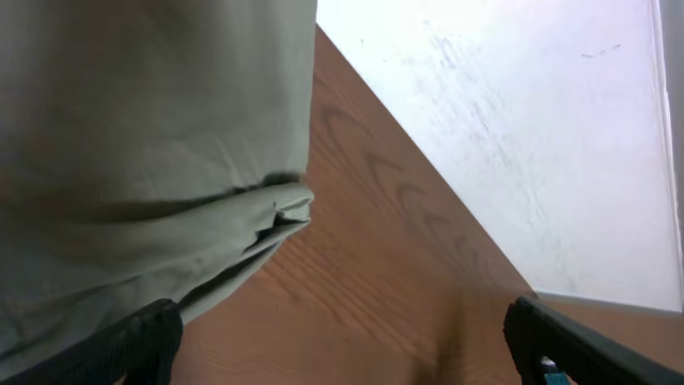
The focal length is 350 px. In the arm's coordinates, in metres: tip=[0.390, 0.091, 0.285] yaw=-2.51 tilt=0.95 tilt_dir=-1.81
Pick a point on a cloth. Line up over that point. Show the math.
Cloth: at (155, 89)
Where the gripper would land: (153, 267)
Error right in the picture ~ -0.002 m
Error up in the picture ~ 0.107 m
Picture right, in the arm's axes = (cos(yaw), sin(yaw)) = (cos(-2.51), sin(-2.51)) = (-0.807, -0.590)
Picture up, in the arm's axes = (-sin(yaw), cos(yaw)) = (0.590, -0.807)
Move = error right * picture right + error up * picture up = -0.002 * (-0.807, -0.590) + 0.107 * (0.590, -0.807) = (0.065, -0.085) m
Goal = tip + move = (0.390, 0.091) + (0.065, -0.085) = (0.455, 0.006) m
Length of the move = sqrt(0.065**2 + (-0.085)**2) = 0.107 m
Already lined up (within 0.02 m)? 0.107 >= 0.02, so no
